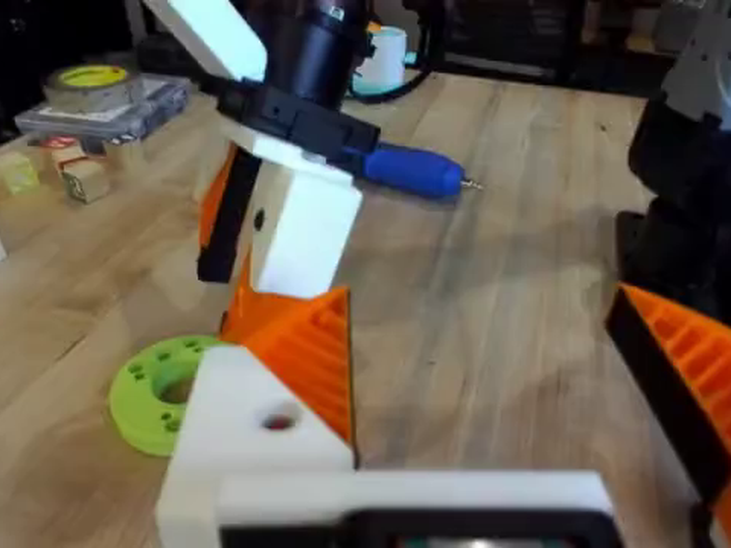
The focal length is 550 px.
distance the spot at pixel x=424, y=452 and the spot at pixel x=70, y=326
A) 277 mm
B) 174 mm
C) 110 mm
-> A) 277 mm
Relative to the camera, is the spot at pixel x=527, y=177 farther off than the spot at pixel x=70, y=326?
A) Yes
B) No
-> A) Yes
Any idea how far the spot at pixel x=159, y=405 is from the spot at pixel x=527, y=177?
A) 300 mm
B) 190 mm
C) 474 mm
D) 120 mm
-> C) 474 mm
